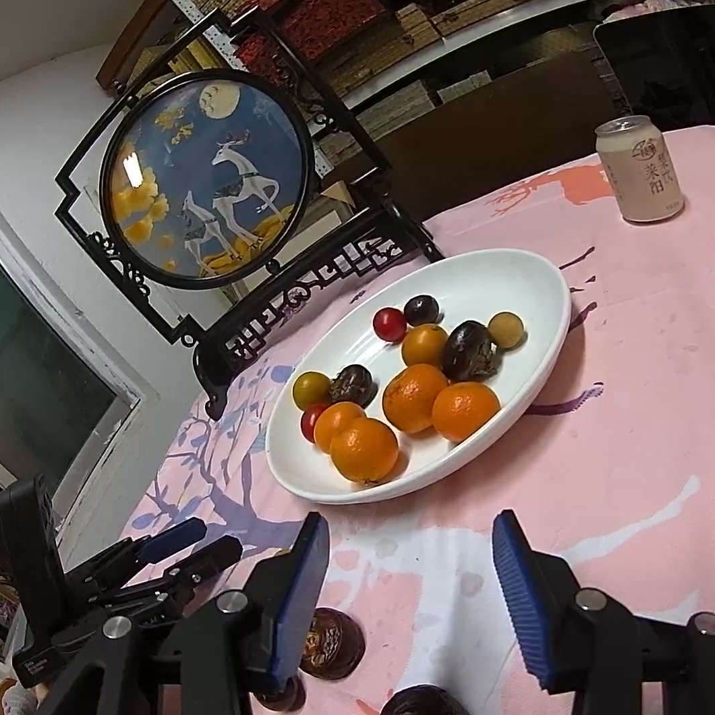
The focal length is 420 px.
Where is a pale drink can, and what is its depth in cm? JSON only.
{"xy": [638, 168], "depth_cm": 25.7}
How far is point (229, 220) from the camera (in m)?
0.460
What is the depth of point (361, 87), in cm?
89.0
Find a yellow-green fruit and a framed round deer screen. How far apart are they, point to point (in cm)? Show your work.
Yellow-green fruit: at (309, 390), depth ≈ 33.5 cm
Framed round deer screen: at (207, 181), depth ≈ 42.2 cm
Difference across the image ≈ 33.2 cm
Depth difference = 42.2 − 33.5 = 8.7 cm
Total distance = √(difference across the image² + depth difference²) = √(33.2² + 8.7²) = 34.3 cm
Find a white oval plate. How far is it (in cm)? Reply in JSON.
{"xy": [527, 280], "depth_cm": 29.7}
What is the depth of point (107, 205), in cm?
39.7
